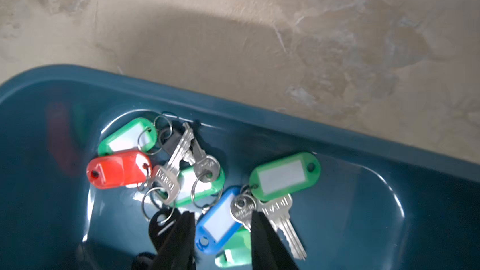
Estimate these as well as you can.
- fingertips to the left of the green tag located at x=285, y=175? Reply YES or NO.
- YES
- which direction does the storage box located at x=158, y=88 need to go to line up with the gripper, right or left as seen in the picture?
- right
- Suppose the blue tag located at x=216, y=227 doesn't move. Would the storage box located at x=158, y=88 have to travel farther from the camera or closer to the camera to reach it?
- farther
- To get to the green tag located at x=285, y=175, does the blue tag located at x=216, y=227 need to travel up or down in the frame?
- up
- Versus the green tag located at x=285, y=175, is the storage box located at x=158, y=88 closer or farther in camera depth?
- closer
